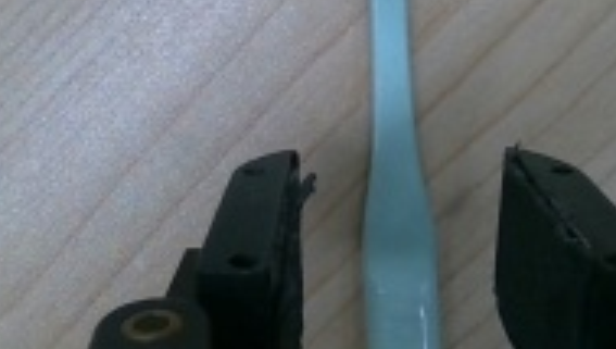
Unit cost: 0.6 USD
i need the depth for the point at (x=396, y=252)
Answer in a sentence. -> Looking through the camera, the point at (x=396, y=252) is about 12.0 centimeters away.
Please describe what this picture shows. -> The picture shows a close view of a slender, pale blue object lying on a wood-grained surface, positioned between the two black jaws of an open gripper.
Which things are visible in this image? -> A slender pale blue object, a wood-grained surface and the black jaws of a gripper are visible.
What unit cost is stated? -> The stated unit cost is 0.6 USD.
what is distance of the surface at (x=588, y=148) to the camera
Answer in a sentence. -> Measured from the camera, the surface at (x=588, y=148) is 12.1 centimeters away.
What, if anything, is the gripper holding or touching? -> The gripper does not appear to be holding anything, as its jaws are open with visible gaps on both sides of the item between them.
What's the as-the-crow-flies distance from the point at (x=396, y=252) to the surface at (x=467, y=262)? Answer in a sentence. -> The point at (x=396, y=252) and the surface at (x=467, y=262) are 1.5 centimeters apart.
